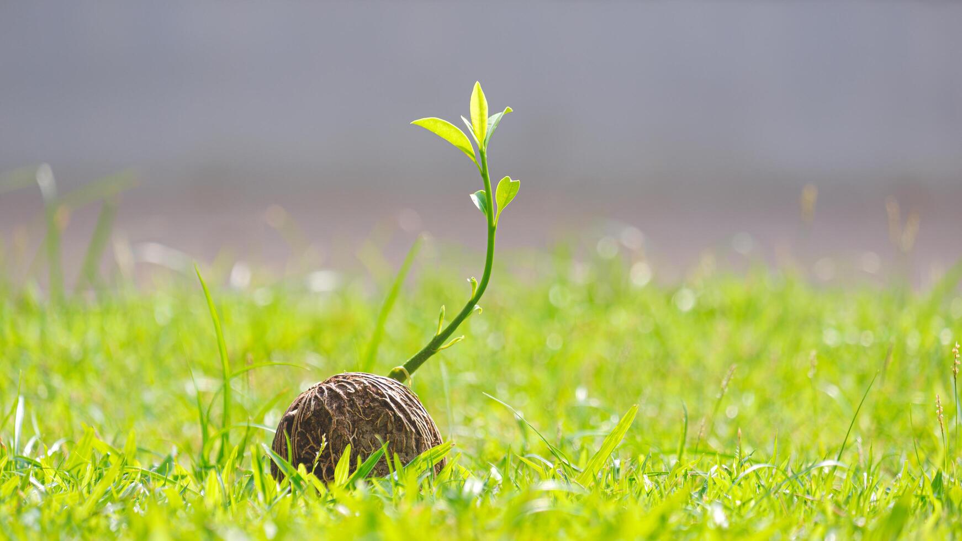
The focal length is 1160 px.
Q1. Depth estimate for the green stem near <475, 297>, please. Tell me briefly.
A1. That's 51.3 cm.

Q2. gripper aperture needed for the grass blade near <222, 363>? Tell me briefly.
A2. About 0.4 cm, judging by the image.

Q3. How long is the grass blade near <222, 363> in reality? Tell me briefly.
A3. Estimated 9.5 cm.

